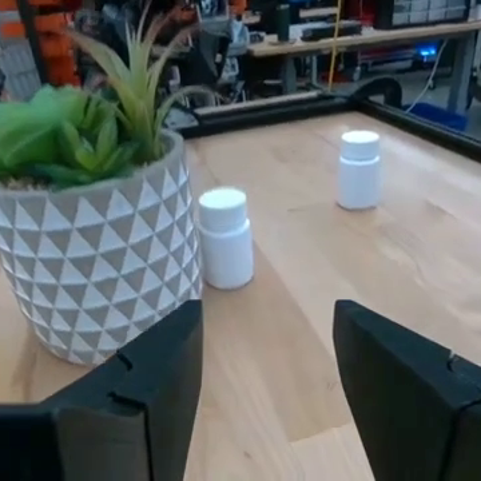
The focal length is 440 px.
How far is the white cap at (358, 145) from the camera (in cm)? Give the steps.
Actual span ≈ 3.4 cm
Edges: (342, 145), (378, 145)
Span in pixels = 378 - 342 = 36 px
Depth = focal length * actual span / span in pixels = 440 * 3.4 / 36 = 41.6 cm
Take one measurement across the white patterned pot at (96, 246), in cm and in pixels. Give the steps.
Actual span ≈ 11.9 cm
Edges: (9, 279), (195, 232)
Span in pixels = sqrt((195 - 9)^2 + (279 - 232)^2) = 192 px
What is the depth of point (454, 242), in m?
0.372
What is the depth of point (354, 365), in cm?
9.1
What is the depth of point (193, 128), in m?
0.716
